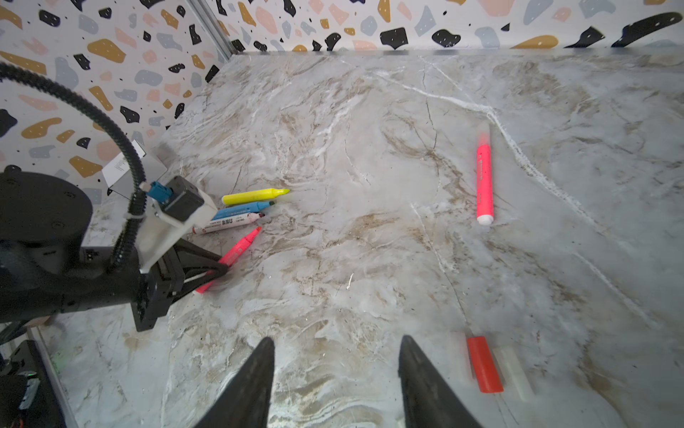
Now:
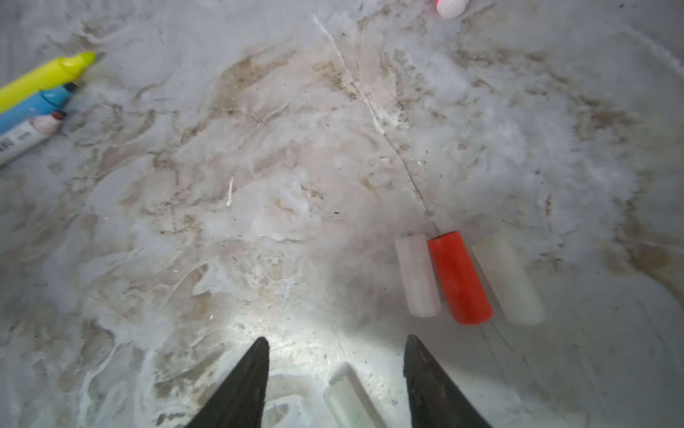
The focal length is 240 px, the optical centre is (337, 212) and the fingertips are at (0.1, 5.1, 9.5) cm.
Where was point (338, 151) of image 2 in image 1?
[417, 275]
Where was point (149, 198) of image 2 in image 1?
[300, 272]
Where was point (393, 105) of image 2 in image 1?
[451, 258]
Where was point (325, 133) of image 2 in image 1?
[411, 264]
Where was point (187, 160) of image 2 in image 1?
[327, 257]
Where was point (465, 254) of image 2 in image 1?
[487, 351]
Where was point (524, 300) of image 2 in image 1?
[522, 387]
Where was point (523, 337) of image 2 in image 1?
[525, 416]
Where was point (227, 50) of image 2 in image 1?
[361, 207]
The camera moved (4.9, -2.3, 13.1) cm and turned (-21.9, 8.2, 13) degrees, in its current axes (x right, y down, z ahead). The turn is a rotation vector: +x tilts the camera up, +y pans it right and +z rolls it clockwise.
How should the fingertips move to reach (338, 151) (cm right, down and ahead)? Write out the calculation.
In image 1: (417, 275)
Lens distortion: small
With the camera's turn undone = (417, 275) rotated by (21.9, -8.2, -13) degrees = (381, 167)
Parallax in x = 381 − 338 = 43 px
Pixels from centre = 381 − 337 = 44 px
Depth = (focal length × move right − pixels from centre × move ahead) / parallax = (240 × 4.9 − 44 × 13.1) / 43 = (1176 − 576.4) / 43 = 599.6 / 43 = 13.9 cm
Right of the camera ≈ 0.1 cm
Down from the camera ≈ -3.3 cm
From the fingertips = (right, down, depth) − fingertips = (0.1, -3.3, 13.9) − (0.1, 5.1, 9.5) = (0.0, -8.4, 4.4) cm
Between the fingers? no
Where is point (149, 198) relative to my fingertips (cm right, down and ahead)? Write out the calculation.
In image 1: (300, 272)
Lens distortion: small
With the camera's turn undone = (300, 272) rotated by (21.9, -8.2, -13) degrees = (269, 191)
Parallax in x = 269 − 149 = 120 px
Pixels from centre = 269 − 337 = -68 px
Depth = (focal length × move right − pixels from centre × move ahead) / parallax = (240 × 4.9 − (-68) × 13.1) / 120 = (1176 − (-890.8)) / 120 = 2066.8 / 120 = 17.2 cm
Right of the camera = (x − centre x) × depth / focal length = (149 − 337) × 17.2 / 240 = -13.5 cm
Down from the camera = (y − centre y) × depth / focal length = (198 − 212) × 17.2 / 240 = -1.0 cm
From the fingertips = (right, down, depth) − fingertips = (-13.5, -1.0, 17.2) − (0.1, 5.1, 9.5) = (-13.6, -6.1, 7.7) cm
Between the fingers? no
